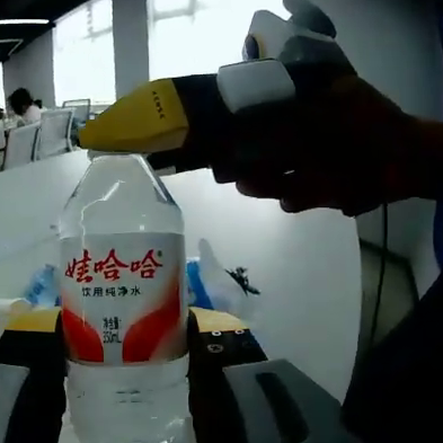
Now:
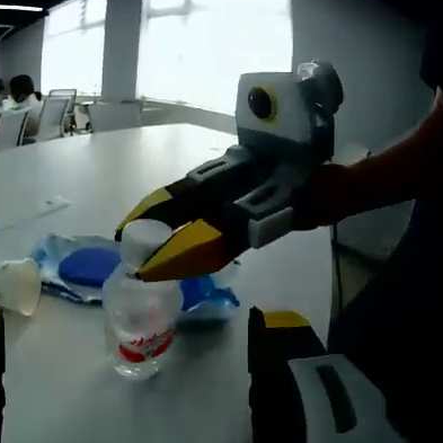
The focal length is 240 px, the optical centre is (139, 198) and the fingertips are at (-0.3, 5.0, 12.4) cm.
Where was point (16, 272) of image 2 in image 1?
[4, 313]
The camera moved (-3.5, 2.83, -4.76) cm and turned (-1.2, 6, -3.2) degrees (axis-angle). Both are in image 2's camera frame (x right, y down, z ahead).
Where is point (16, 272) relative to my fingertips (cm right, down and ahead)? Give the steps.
In image 1: (4, 313)
Lens distortion: too large to triangulate
Estimated depth ~ 25.0 cm
Right of the camera ~ -14.7 cm
Down from the camera ~ 8.8 cm
From the fingertips = (right, down, depth) - fingertips = (-14.7, 8.8, 25.0) - (-0.3, 5.0, 12.4) = (-14.4, 3.8, 12.6) cm
Between the fingers? no
